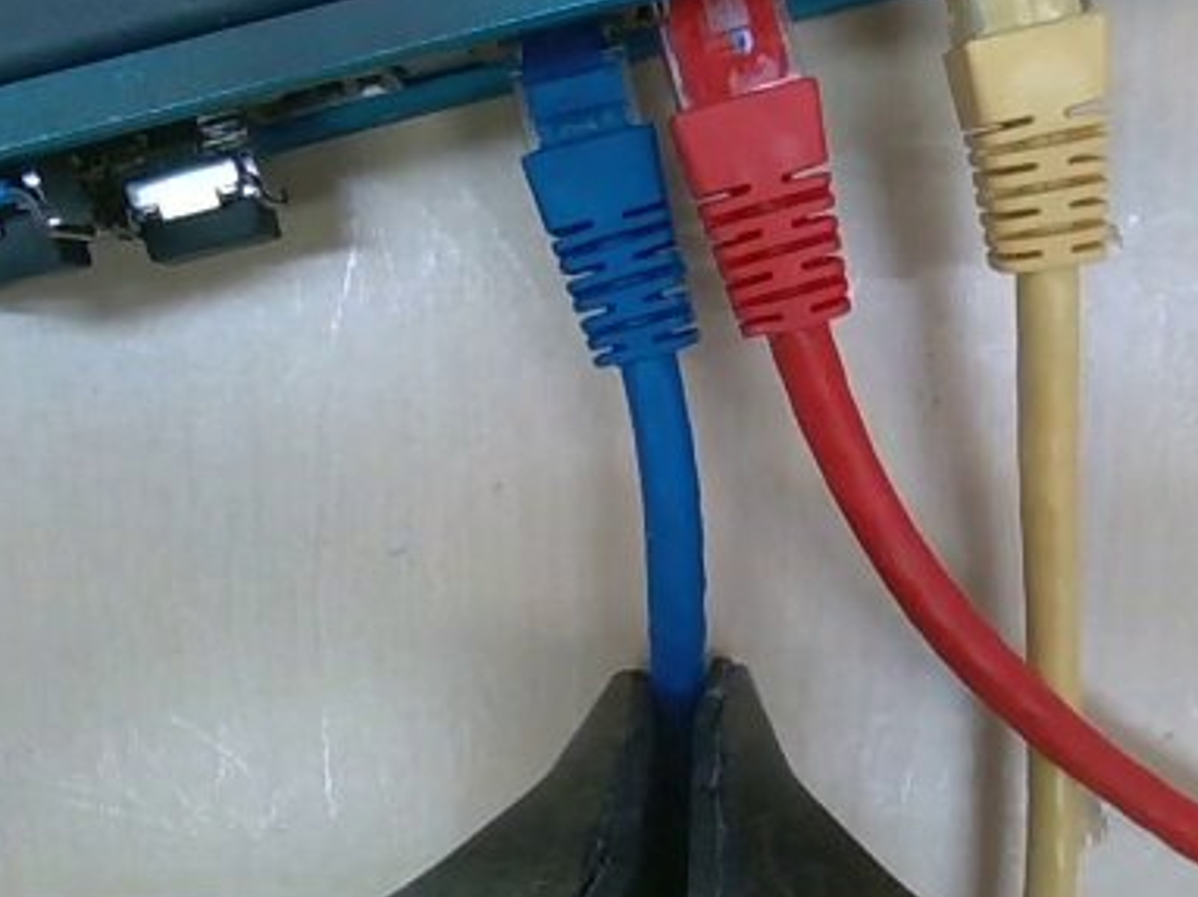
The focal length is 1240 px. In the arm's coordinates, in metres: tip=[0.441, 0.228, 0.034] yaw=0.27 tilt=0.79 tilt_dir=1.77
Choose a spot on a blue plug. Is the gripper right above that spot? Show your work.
Blue plug: at (599, 217)
Spot straight below the gripper: (685, 696)
Offset right in the picture ≈ -0.008 m
Offset up in the picture ≈ 0.052 m
Picture right, in the arm's axes = (cos(yaw), sin(yaw)) = (cos(0.27), sin(0.27)) = (0.964, 0.267)
Picture up, in the arm's axes = (-sin(yaw), cos(yaw)) = (-0.267, 0.964)
Move = offset right · picture right + offset up · picture up = -0.008 · (0.964, 0.267) + 0.052 · (-0.267, 0.964) = (-0.022, 0.048) m
New position = tip + move = (0.441, 0.228) + (-0.022, 0.048) = (0.419, 0.276) m
Distance to move = √((-0.022)² + 0.048²) = 0.053 m
Lined up (within 0.02 m)? 0.053 ≥ 0.02, so no
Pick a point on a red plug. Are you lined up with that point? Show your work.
Red plug: at (755, 170)
Spot straight below the gripper: (685, 696)
Offset right in the picture ≈ 0.006 m
Offset up in the picture ≈ 0.054 m
Picture right, in the arm's axes = (cos(yaw), sin(yaw)) = (cos(0.27), sin(0.27)) = (0.964, 0.267)
Picture up, in the arm's axes = (-sin(yaw), cos(yaw)) = (-0.267, 0.964)
Move = offset right · picture right + offset up · picture up = 0.006 · (0.964, 0.267) + 0.054 · (-0.267, 0.964) = (-0.009, 0.054) m
New position = tip + move = (0.441, 0.228) + (-0.009, 0.054) = (0.432, 0.282) m
Distance to move = √((-0.009)² + 0.054²) = 0.055 m
Lined up (within 0.02 m)? 0.055 ≥ 0.02, so no
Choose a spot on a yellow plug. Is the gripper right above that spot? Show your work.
Yellow plug: at (1030, 107)
Spot straight below the gripper: (685, 696)
Offset right in the picture ≈ 0.031 m
Offset up in the picture ≈ 0.061 m
Picture right, in the arm's axes = (cos(yaw), sin(yaw)) = (cos(0.27), sin(0.27)) = (0.964, 0.267)
Picture up, in the arm's axes = (-sin(yaw), cos(yaw)) = (-0.267, 0.964)
Move = offset right · picture right + offset up · picture up = 0.031 · (0.964, 0.267) + 0.061 · (-0.267, 0.964) = (0.014, 0.067) m
New position = tip + move = (0.441, 0.228) + (0.014, 0.067) = (0.455, 0.295) m
Distance to move = √(0.014² + 0.067²) = 0.068 m
Lined up (within 0.02 m)? 0.068 ≥ 0.02, so no
